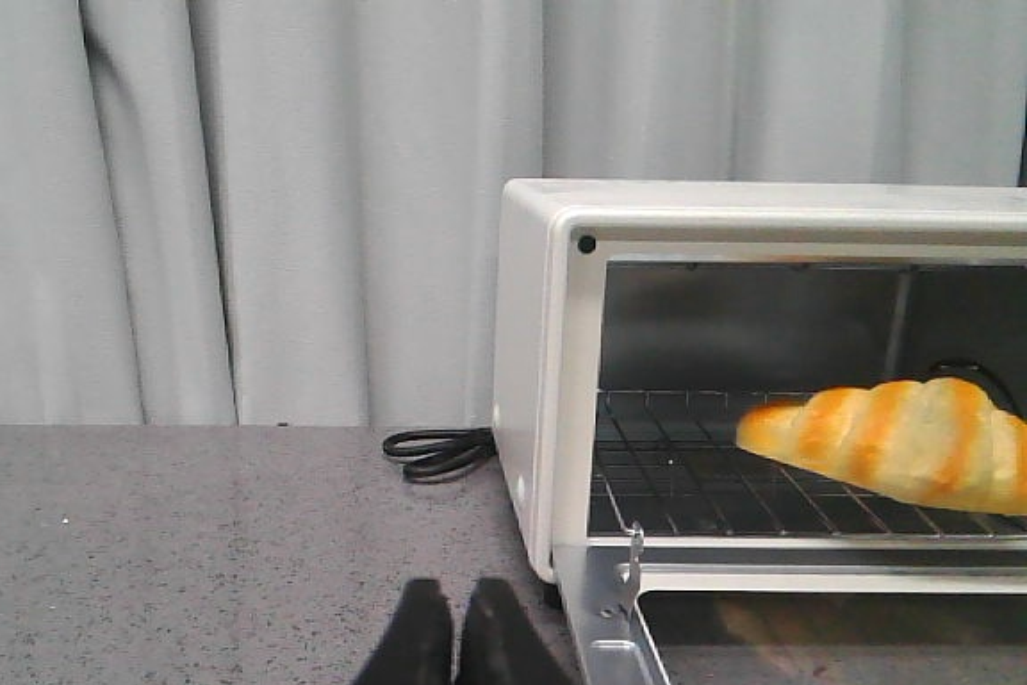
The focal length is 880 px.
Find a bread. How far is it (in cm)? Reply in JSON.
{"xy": [933, 445], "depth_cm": 38.2}
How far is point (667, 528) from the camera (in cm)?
45.6
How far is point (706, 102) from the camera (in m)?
0.684
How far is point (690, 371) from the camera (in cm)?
57.6
